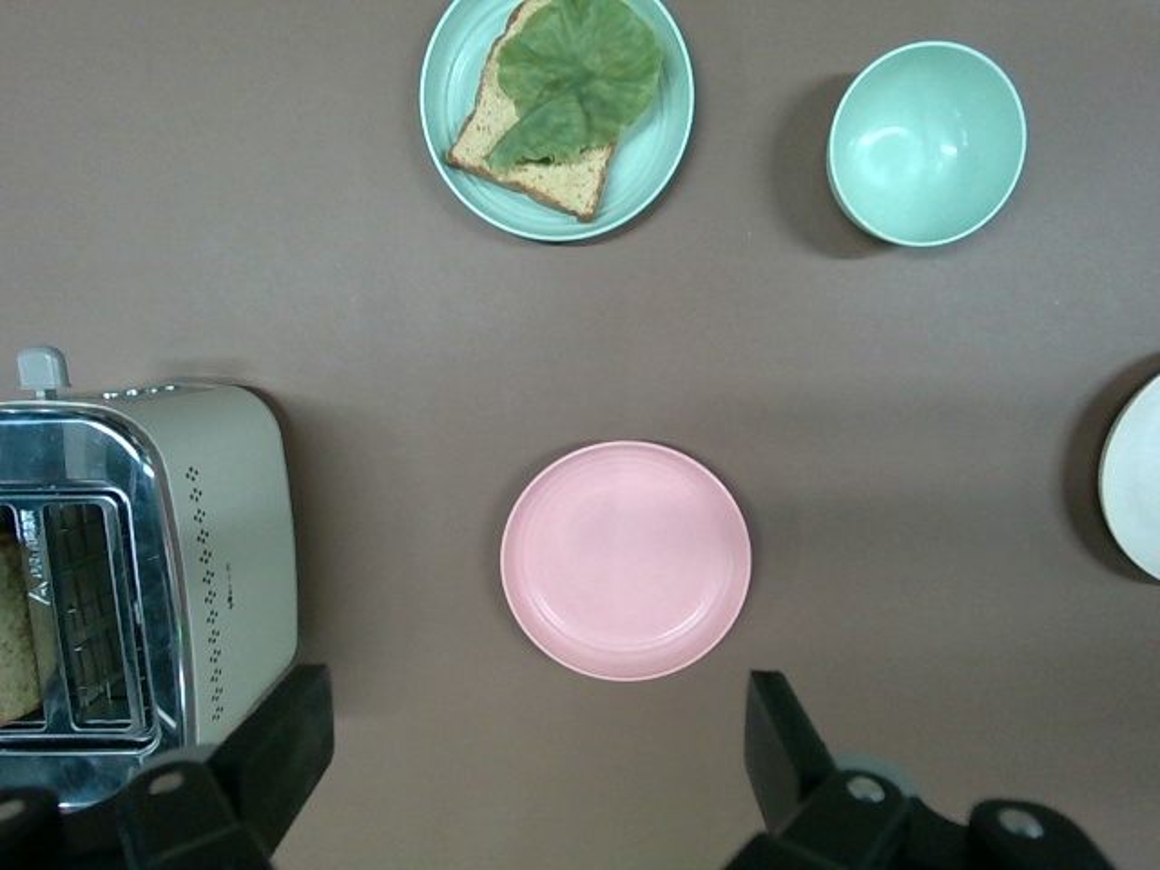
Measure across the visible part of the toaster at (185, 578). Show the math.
Physical size ≈ 17.7 cm
Edges: (24, 578), (294, 578)
Size in the image = 294 − 24 = 270 px
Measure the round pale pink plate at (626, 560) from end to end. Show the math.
Physical size ≈ 20.0 cm
Edges: (501, 560), (749, 560)
Size in the image = 749 − 501 = 248 px
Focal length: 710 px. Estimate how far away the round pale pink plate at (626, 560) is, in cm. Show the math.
Distance = focal length × physical size ÷ size in the image = 710 × 20.0 ÷ 248 = 57.3 cm
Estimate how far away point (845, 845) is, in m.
0.094
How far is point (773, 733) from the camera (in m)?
0.128
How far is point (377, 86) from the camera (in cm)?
53.0
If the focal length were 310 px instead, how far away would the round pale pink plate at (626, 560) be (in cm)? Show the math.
Distance = focal length × physical size ÷ size in the image = 310 × 20.0 ÷ 248 = 25.0 cm
